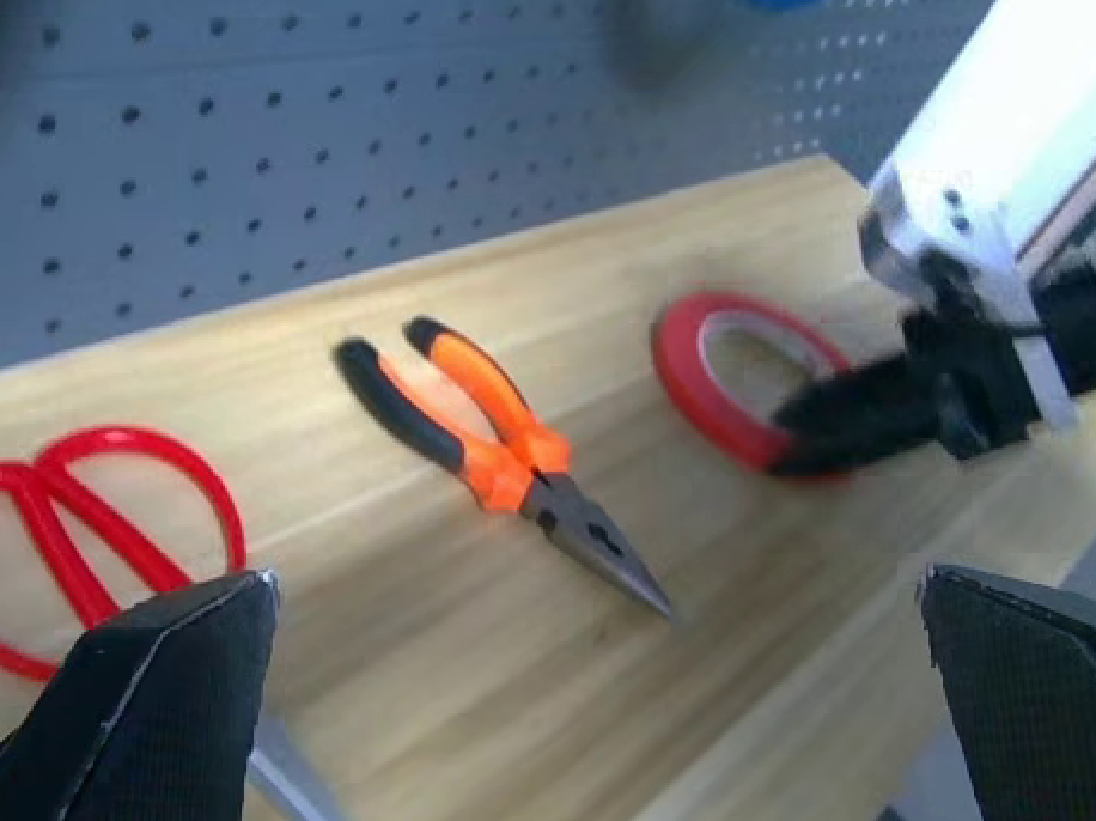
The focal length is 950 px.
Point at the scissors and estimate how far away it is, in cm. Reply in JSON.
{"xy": [518, 472], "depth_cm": 34.5}
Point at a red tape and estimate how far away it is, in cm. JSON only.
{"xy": [709, 312], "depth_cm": 45.6}
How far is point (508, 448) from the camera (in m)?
0.36
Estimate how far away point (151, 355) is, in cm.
34.1
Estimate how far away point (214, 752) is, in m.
0.09
